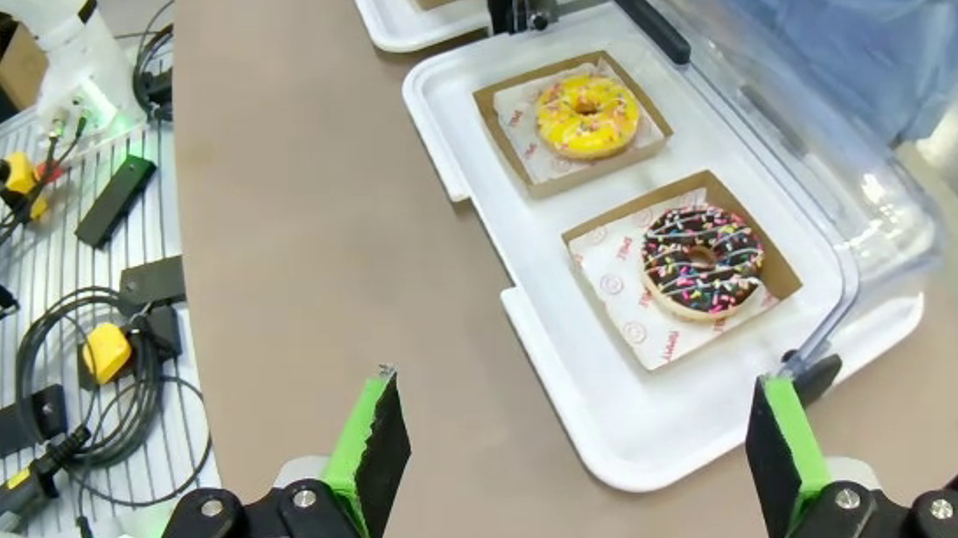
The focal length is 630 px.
The sprinkled chocolate donut near x=702, y=256: how wide? A rough figure will do.

About 91 mm.

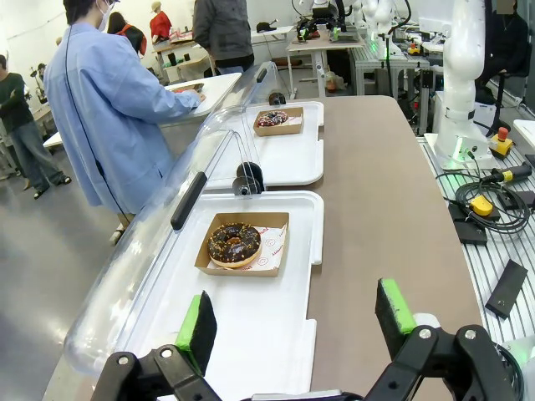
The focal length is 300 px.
The chocolate donut near x=235, y=244: how wide? A rough figure will do.

About 89 mm.

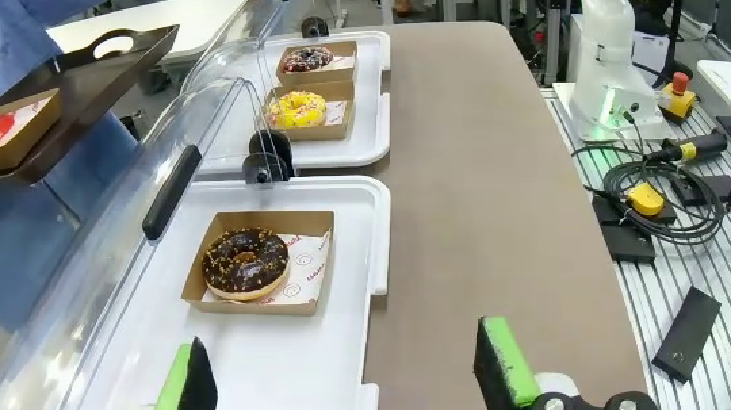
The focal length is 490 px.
The donut near x=247, y=264: how wide? A rough figure will do.

About 93 mm.

